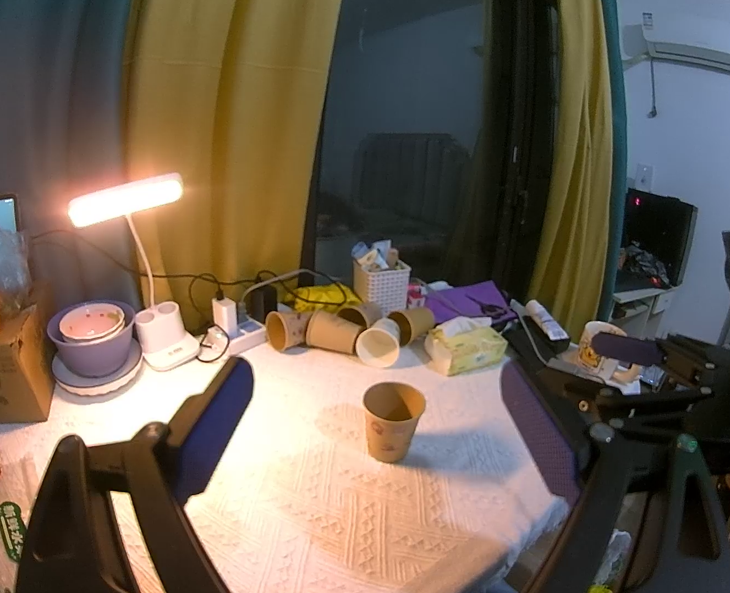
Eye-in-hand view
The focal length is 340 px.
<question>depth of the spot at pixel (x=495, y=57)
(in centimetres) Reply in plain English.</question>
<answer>From the viewpoint of this photo, the spot at pixel (x=495, y=57) is 101.9 cm away.</answer>
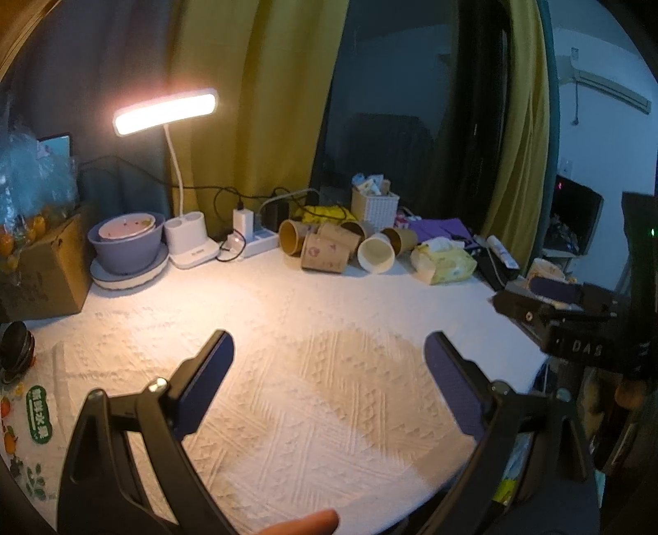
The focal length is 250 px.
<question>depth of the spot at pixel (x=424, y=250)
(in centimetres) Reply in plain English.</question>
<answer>From the viewpoint of this photo, the spot at pixel (x=424, y=250) is 49.2 cm away.</answer>
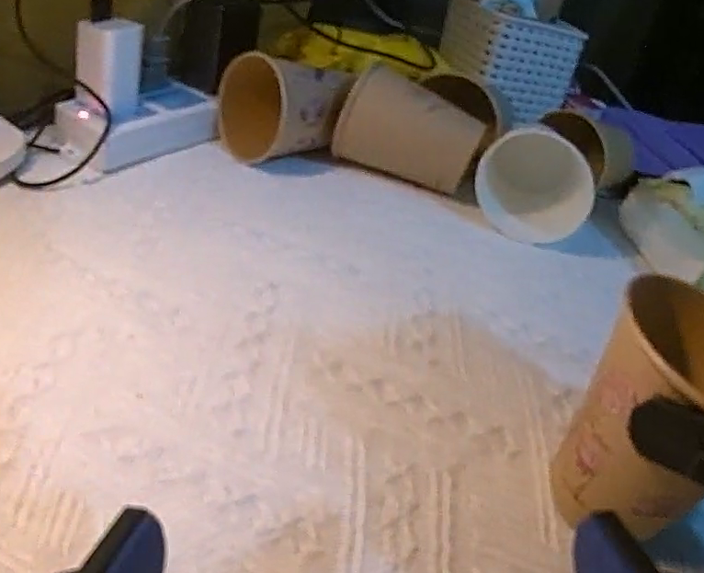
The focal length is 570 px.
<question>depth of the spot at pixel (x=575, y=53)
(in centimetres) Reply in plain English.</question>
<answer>From the viewpoint of this photo, the spot at pixel (x=575, y=53) is 44.4 cm away.</answer>
